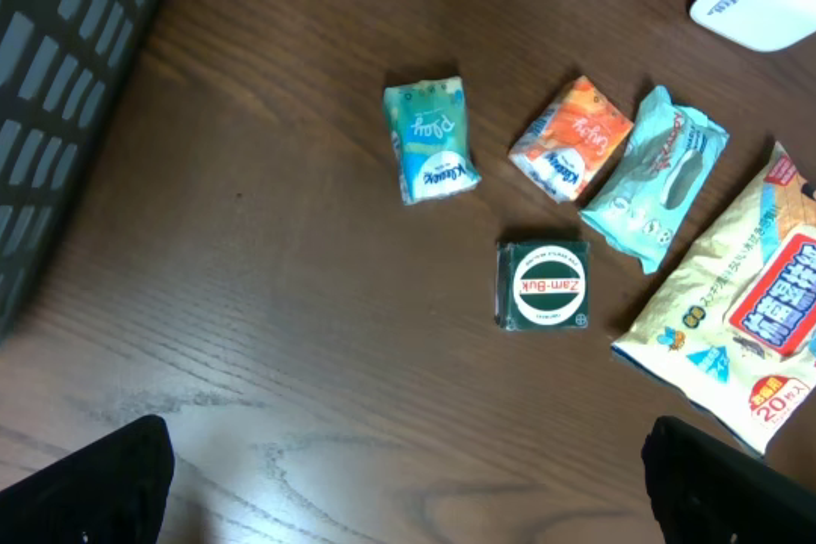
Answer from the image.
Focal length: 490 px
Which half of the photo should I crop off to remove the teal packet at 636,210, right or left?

Right.

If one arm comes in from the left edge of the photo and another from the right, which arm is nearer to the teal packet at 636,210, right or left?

Right.

